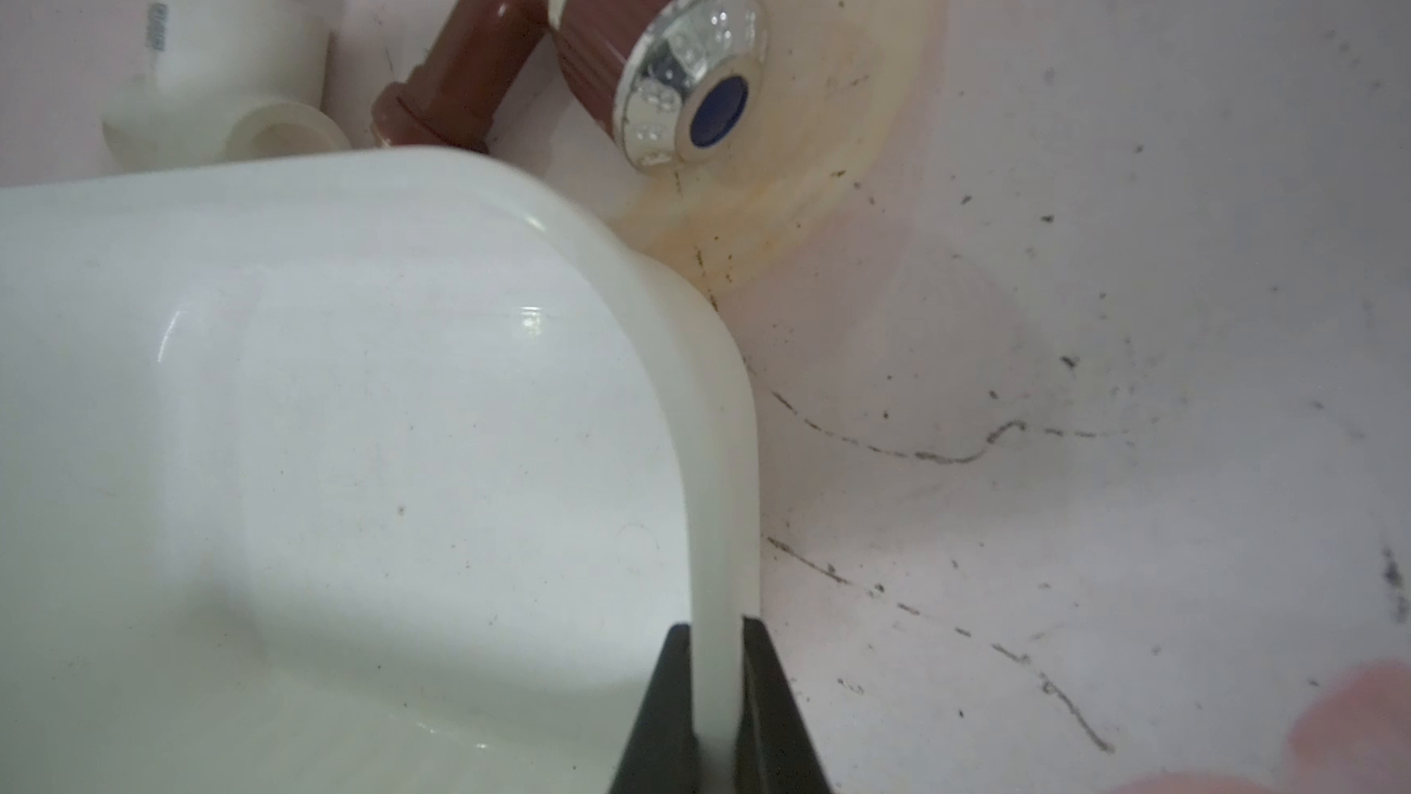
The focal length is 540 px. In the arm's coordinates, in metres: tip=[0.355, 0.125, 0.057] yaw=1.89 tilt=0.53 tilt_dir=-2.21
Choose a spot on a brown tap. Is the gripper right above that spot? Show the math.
Brown tap: at (655, 22)
Spot straight below the gripper: (769, 551)
Error right in the picture ~ -0.011 m
Error up in the picture ~ 0.101 m
Picture right, in the arm's axes = (cos(yaw), sin(yaw)) = (cos(1.89), sin(1.89)) = (-0.314, 0.949)
Picture up, in the arm's axes = (-sin(yaw), cos(yaw)) = (-0.949, -0.314)
Move = error right * picture right + error up * picture up = -0.011 * (-0.314, 0.949) + 0.101 * (-0.949, -0.314) = (-0.092, -0.042) m
Target = tip + move = (0.355, 0.125) + (-0.092, -0.042) = (0.263, 0.083) m
Distance to move = sqrt((-0.092)**2 + (-0.042)**2) = 0.101 m
Lined up (within 0.02 m)? 0.101 >= 0.02, so no
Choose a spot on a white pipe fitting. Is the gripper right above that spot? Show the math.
White pipe fitting: at (225, 96)
Spot straight below the gripper: (769, 551)
Error right in the picture ~ -0.135 m
Error up in the picture ~ 0.107 m
Picture right, in the arm's axes = (cos(yaw), sin(yaw)) = (cos(1.89), sin(1.89)) = (-0.314, 0.949)
Picture up, in the arm's axes = (-sin(yaw), cos(yaw)) = (-0.949, -0.314)
Move = error right * picture right + error up * picture up = -0.135 * (-0.314, 0.949) + 0.107 * (-0.949, -0.314) = (-0.059, -0.162) m
Target = tip + move = (0.355, 0.125) + (-0.059, -0.162) = (0.296, -0.037) m
Distance to move = sqrt((-0.059)**2 + (-0.162)**2) = 0.172 m
Lined up (within 0.02 m)? 0.172 >= 0.02, so no
